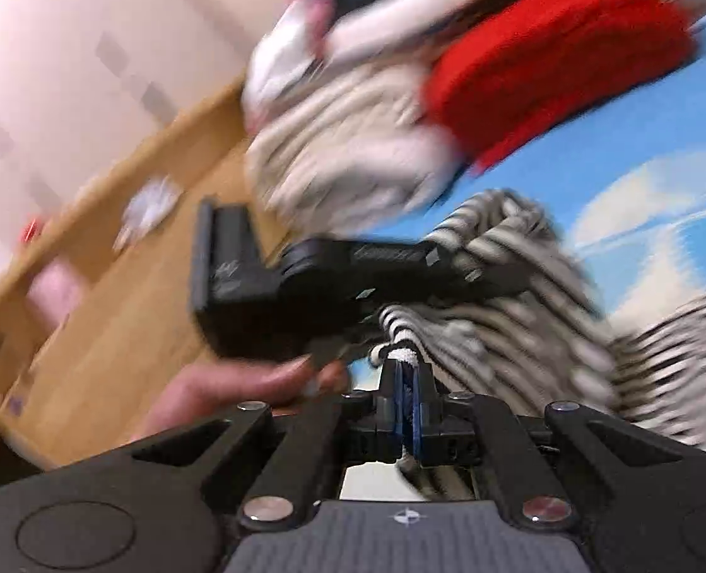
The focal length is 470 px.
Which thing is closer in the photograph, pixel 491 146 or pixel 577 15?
pixel 577 15

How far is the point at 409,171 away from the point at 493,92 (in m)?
0.269

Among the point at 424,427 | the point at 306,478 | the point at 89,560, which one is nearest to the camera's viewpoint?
the point at 89,560

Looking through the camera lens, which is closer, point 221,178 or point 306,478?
point 306,478

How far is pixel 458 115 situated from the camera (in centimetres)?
90.2

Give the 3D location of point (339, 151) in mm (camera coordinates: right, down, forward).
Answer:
(-37, -338, 1154)

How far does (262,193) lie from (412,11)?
0.703m

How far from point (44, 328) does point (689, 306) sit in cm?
126.0

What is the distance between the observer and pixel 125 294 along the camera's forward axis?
3.648 feet

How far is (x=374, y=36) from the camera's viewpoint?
1.003m

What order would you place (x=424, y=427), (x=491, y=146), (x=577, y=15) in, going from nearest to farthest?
(x=424, y=427) < (x=577, y=15) < (x=491, y=146)

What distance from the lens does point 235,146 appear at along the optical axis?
4.792 feet

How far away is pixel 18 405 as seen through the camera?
2.818ft

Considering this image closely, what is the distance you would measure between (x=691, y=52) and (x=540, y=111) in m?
0.339

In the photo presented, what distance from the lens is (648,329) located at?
15.67 inches

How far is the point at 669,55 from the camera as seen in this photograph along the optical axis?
0.636m

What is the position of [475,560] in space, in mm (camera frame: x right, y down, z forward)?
(14, 33, 48)

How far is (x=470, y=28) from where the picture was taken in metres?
0.882

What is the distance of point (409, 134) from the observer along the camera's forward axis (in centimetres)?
104.4

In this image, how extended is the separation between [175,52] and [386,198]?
1084 millimetres

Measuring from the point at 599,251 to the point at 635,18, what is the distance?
18.50 inches

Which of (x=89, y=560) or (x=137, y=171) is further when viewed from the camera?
(x=137, y=171)

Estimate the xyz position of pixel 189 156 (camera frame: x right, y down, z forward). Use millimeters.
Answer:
(-506, -388, 1339)
